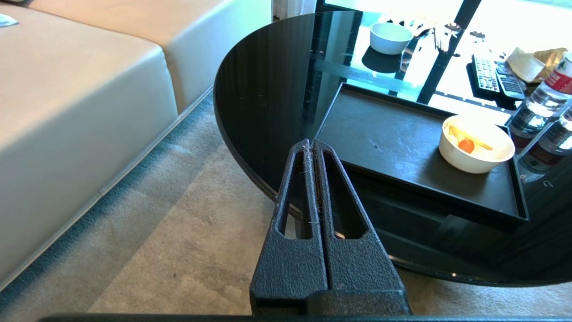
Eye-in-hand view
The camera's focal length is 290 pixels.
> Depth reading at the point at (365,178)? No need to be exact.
49cm
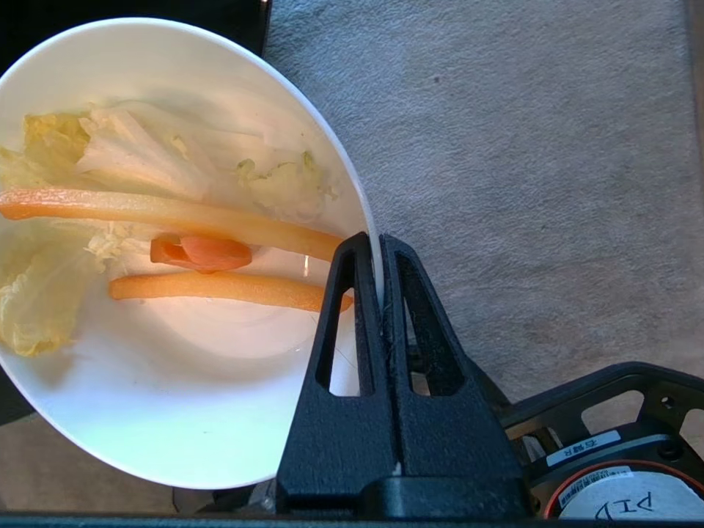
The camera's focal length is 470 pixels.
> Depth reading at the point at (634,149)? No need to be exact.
68cm
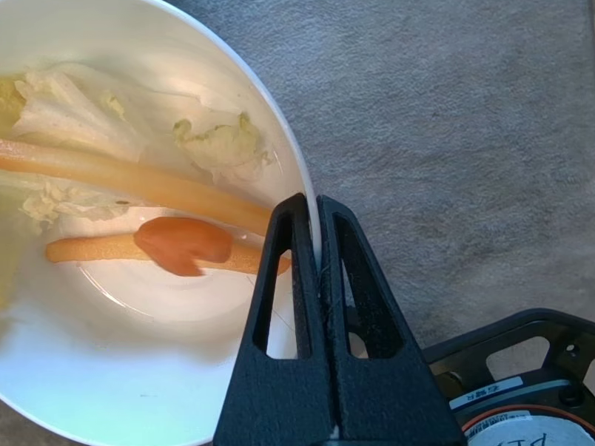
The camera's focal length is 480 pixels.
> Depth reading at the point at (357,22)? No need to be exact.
71cm
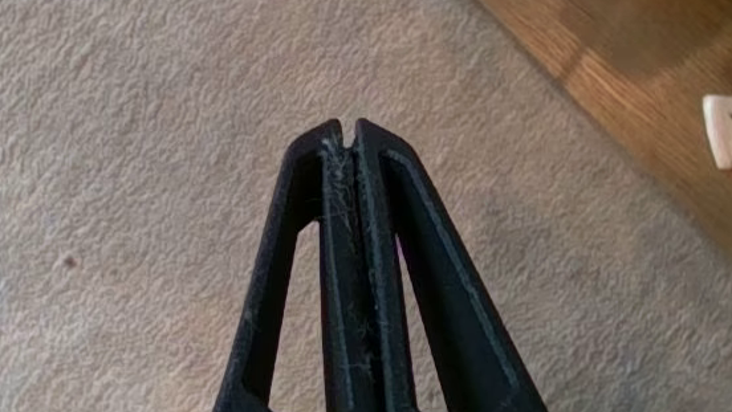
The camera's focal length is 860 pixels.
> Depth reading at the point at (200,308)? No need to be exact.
61cm
